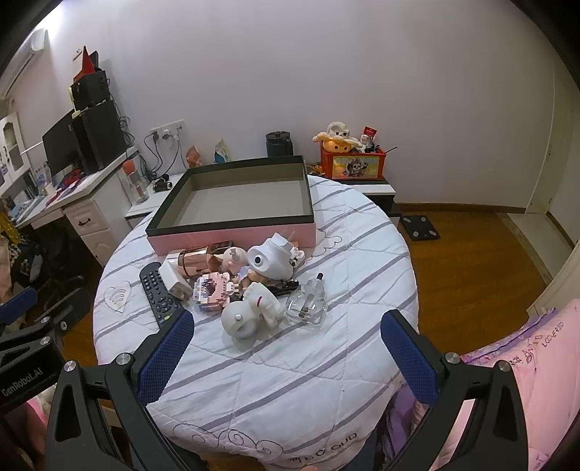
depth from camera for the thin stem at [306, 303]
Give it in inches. 10.7 inches
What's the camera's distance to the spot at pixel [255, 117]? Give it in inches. 42.5 inches
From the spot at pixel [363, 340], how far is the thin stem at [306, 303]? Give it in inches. 3.3 inches
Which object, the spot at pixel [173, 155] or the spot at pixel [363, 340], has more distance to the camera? the spot at pixel [173, 155]
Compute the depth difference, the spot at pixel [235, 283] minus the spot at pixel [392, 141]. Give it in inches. -34.5 inches
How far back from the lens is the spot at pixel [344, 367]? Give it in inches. 8.3 inches
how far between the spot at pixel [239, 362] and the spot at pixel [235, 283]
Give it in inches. 4.3 inches
